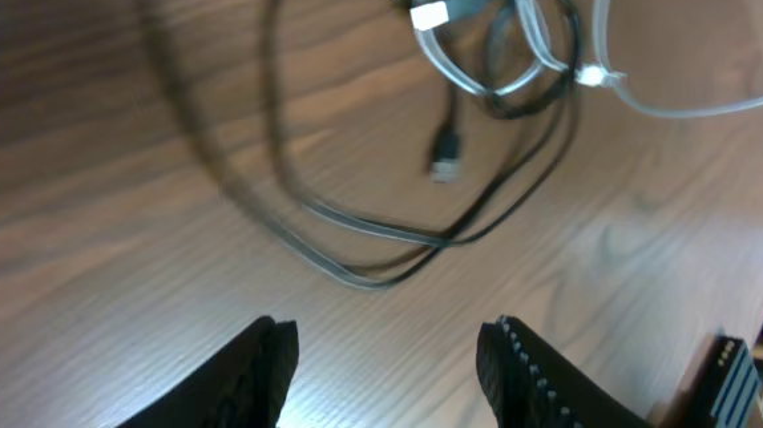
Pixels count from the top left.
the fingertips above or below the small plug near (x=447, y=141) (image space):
Below
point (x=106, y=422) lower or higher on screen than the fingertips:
Lower
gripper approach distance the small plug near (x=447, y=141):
19.2 centimeters
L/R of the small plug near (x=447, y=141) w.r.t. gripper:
Right
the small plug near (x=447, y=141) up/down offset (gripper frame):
2.3 centimeters down
